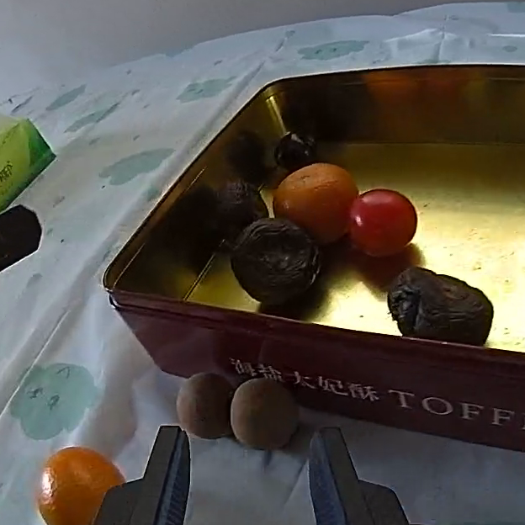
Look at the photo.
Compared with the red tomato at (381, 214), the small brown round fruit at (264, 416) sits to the left in the photo.
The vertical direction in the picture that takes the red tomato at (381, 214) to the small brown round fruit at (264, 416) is down.
